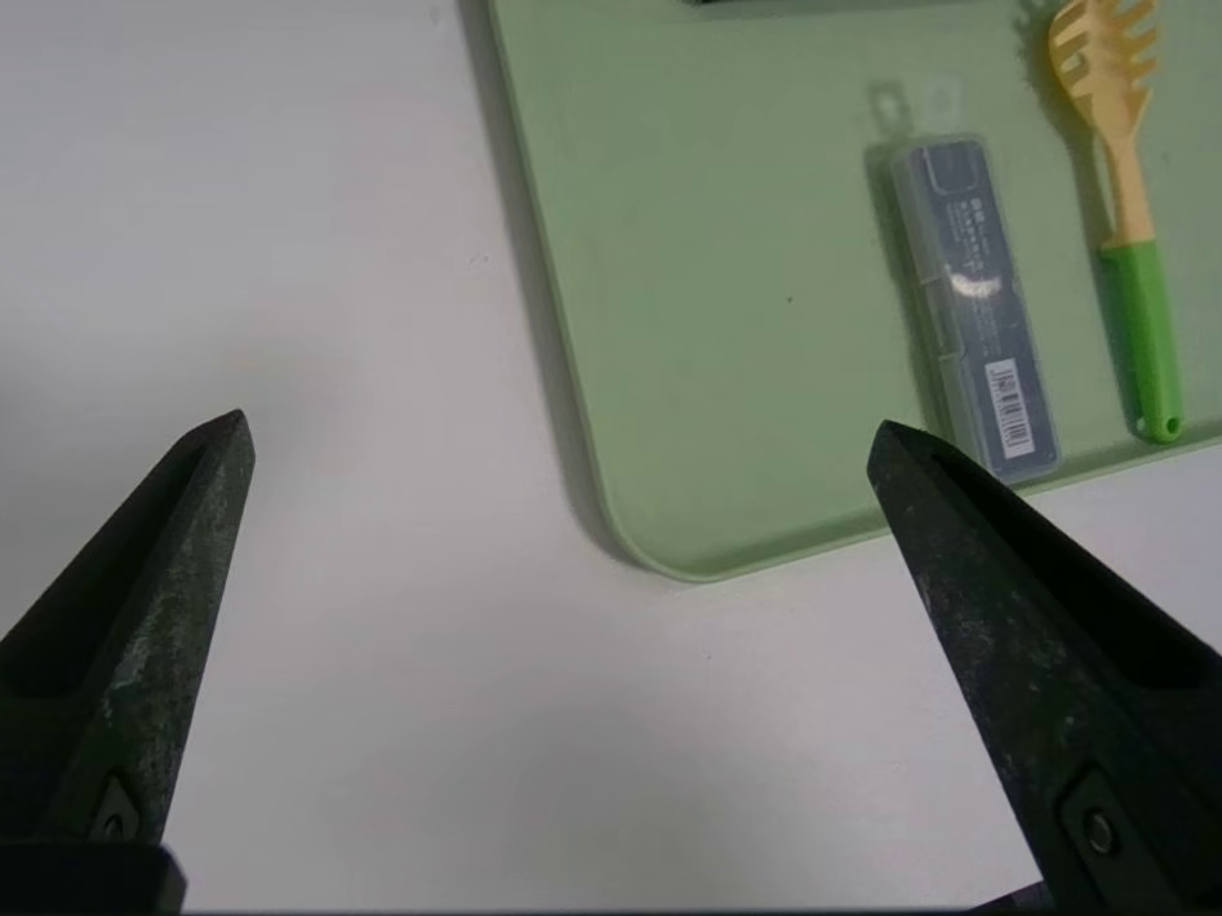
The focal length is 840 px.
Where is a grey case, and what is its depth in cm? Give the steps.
Position in the image: (974, 302)
Opposite edges: (928, 321), (1022, 298)
Apparent size = √((1022 − 928)² + (321 − 298)²) = 97 px
Real size ≈ 3.5 cm
Distance from the camera = focal length × real size / apparent size = 840 × 3.5 / 97 = 30.3 cm
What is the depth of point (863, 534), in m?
0.28
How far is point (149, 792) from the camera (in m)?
0.08
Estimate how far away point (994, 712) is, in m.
0.09
